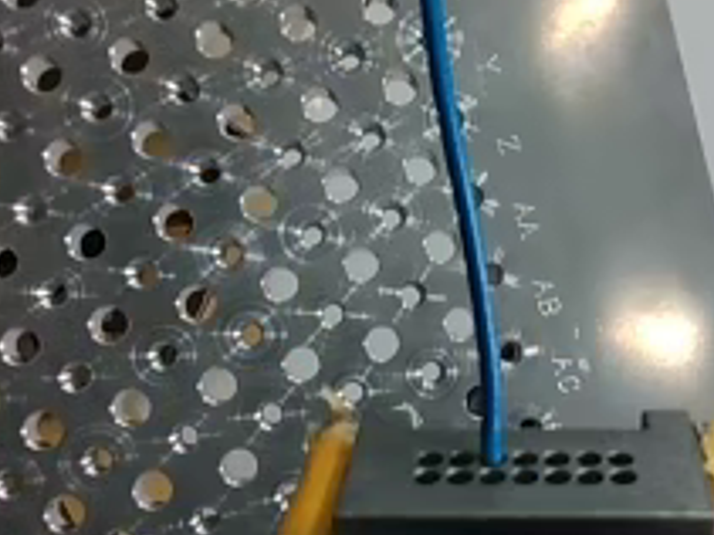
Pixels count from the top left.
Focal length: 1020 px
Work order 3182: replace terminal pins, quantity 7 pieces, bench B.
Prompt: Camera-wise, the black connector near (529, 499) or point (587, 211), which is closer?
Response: black connector near (529, 499)

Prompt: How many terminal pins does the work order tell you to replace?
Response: The work order calls for 7 pieces.

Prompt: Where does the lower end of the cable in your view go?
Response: The lower end of the blue cable goes into one of the holes in the dark connector block.

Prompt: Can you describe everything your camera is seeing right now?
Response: I see a shiny grey panel covered in rows of round holes, with etched letters such as Z, AA, AB and AC along one side. A blue cable runs down from the top to a dark connector block with two rows of small holes at the lower right. Beside the block is a yellow-orange object with a worn, pale tip.

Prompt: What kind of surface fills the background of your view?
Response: It is a grey metal-looking panel with rows of holes in it.

